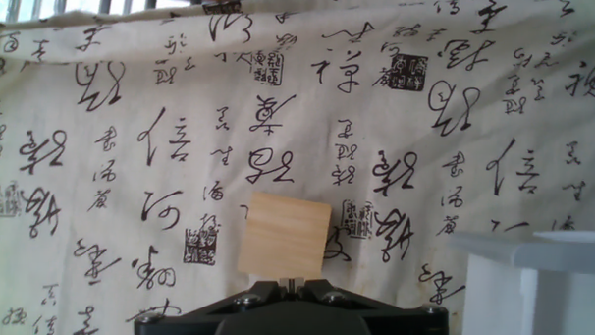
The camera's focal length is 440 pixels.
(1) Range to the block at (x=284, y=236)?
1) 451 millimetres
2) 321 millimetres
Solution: 2)
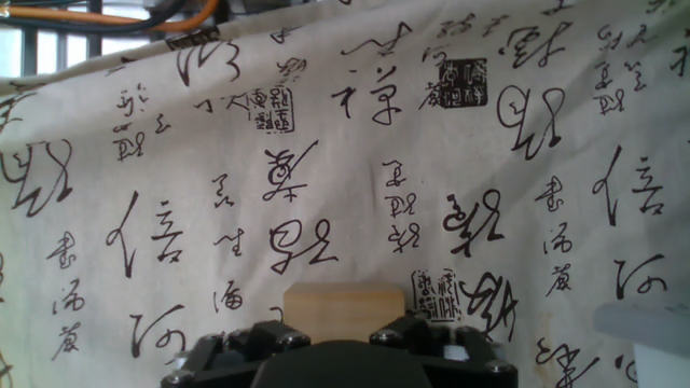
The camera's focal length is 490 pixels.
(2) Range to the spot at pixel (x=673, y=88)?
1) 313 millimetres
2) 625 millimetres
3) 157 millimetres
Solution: 1)
